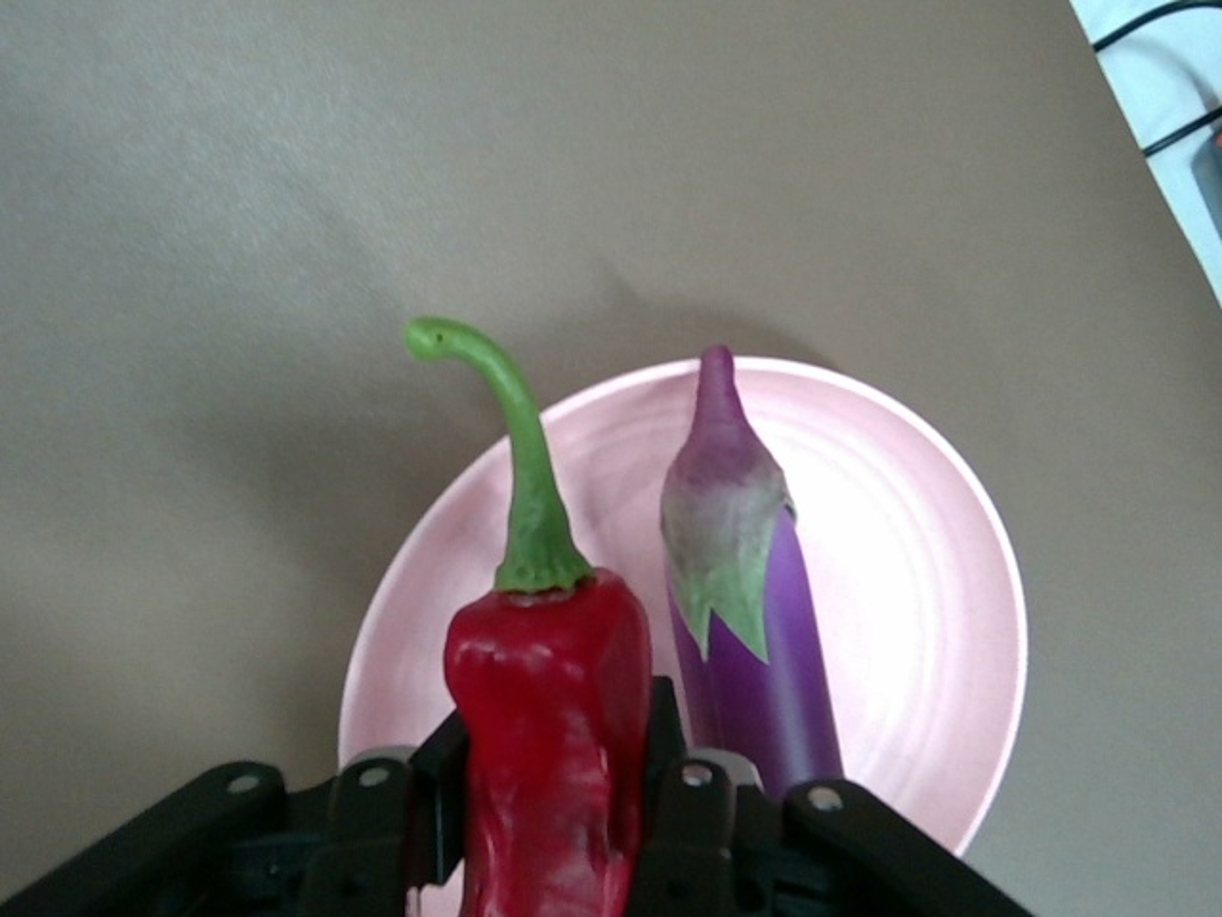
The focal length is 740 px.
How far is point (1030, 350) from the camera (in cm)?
24.2
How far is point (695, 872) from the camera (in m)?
0.088
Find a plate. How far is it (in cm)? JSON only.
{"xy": [909, 558], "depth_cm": 23.0}
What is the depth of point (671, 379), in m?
0.183
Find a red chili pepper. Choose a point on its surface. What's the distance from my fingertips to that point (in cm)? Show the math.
Where the fingertips would meet: at (570, 746), depth ≈ 16.4 cm
Red chili pepper: at (548, 658), depth ≈ 12.2 cm
Ahead = object depth - fingertip depth = 12.2 - 16.4 = -4.2 cm
Right of the fingertips ≈ -0.1 cm
Down from the fingertips ≈ -3.1 cm
Distance = sqrt(ahead^2 + right^2 + down^2) = sqrt((-4.2)^2 + (-0.1)^2 + (-3.1)^2) = 5.2 cm
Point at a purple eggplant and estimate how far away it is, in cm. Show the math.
Position in the image: (745, 621)
Edge pixels: (668, 586), (803, 561)
Apparent span = sqrt((803 - 668)^2 + (586 - 561)^2) = 137 px
Physical span ≈ 3.3 cm
Depth = focal length * physical span / apparent span = 740 * 3.3 / 137 = 17.8 cm
